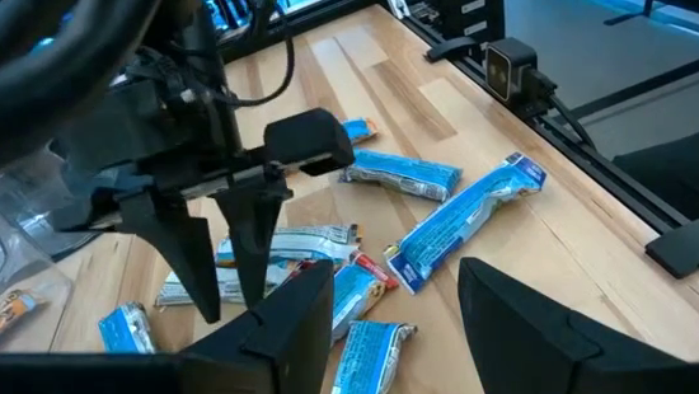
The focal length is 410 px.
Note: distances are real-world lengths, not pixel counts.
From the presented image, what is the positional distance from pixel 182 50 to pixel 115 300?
240 mm

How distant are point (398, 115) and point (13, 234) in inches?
14.30

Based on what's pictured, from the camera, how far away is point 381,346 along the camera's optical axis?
0.752 ft

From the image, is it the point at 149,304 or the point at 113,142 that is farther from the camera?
the point at 149,304

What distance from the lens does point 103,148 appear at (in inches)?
7.50

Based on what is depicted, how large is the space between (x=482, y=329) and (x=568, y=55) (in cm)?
228.6

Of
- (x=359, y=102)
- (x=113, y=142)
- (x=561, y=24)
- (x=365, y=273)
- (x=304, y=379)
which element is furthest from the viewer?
(x=561, y=24)

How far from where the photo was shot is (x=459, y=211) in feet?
0.948

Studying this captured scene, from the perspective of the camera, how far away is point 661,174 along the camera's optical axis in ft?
1.576

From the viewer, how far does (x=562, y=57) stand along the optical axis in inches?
78.11

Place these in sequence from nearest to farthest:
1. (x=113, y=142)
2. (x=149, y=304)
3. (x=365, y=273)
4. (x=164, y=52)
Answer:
(x=113, y=142) → (x=164, y=52) → (x=365, y=273) → (x=149, y=304)

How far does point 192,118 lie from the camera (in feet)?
0.691

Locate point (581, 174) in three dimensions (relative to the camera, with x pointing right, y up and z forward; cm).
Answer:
(17.7, 1.7, 30.8)

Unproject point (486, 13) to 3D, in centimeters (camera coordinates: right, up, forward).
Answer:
(25.8, 34.5, 77.3)

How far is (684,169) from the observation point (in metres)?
0.484

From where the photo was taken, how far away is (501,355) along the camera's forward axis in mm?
79

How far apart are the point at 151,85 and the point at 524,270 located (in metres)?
0.237

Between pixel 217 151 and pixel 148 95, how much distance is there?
6.0 centimetres

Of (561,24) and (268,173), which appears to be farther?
(561,24)

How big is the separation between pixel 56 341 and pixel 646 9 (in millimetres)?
2691

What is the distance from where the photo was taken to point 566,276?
25.1 centimetres

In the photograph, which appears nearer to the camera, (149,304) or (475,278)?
(475,278)

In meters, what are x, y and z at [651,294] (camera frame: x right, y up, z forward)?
(0.173, -0.056, 0.227)
